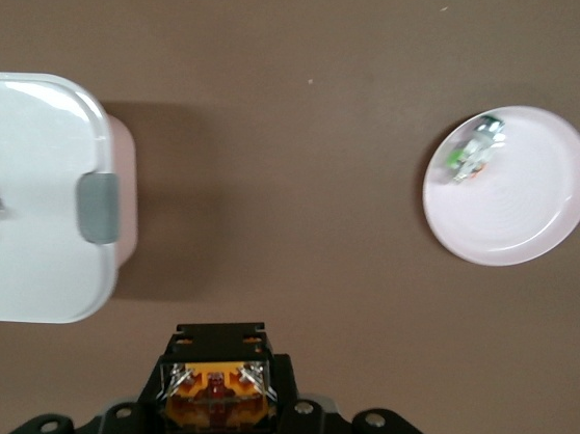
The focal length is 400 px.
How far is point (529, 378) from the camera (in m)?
0.518
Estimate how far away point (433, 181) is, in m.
0.476
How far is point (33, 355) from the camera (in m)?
0.578
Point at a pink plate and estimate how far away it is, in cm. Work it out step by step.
Position in the image: (528, 212)
Edges: (501, 107), (501, 266)
Apparent span = 266 − 107 = 159 px
Actual span ≈ 18.7 cm
Distance = focal length × actual span / apparent span = 400 × 18.7 / 159 = 47.0 cm
